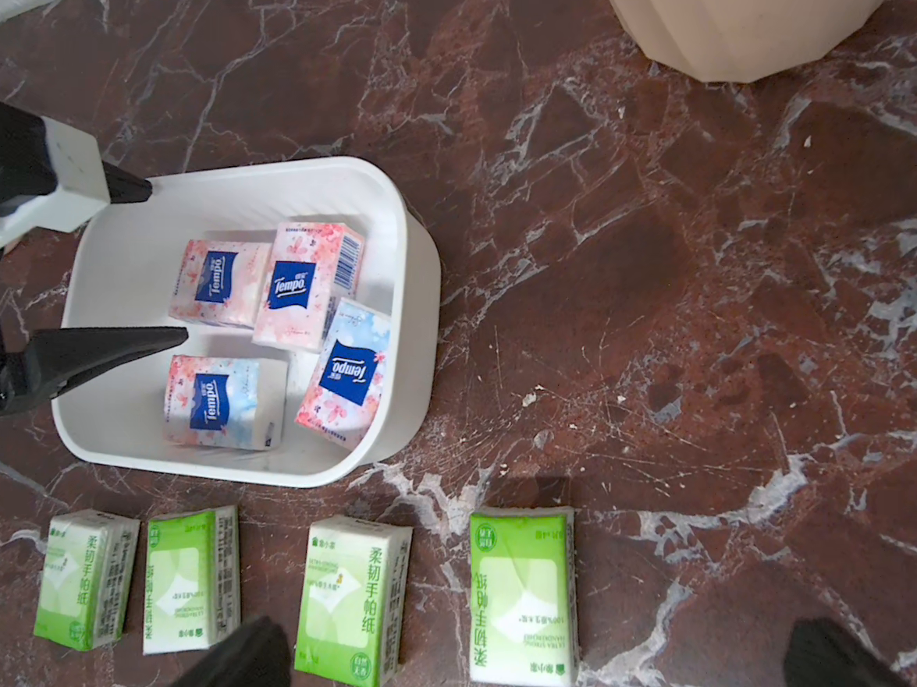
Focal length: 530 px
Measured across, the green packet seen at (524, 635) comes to 0.052 m.
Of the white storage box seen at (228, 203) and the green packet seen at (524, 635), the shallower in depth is the green packet.
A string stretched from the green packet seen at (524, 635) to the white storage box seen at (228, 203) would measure 0.307 m.
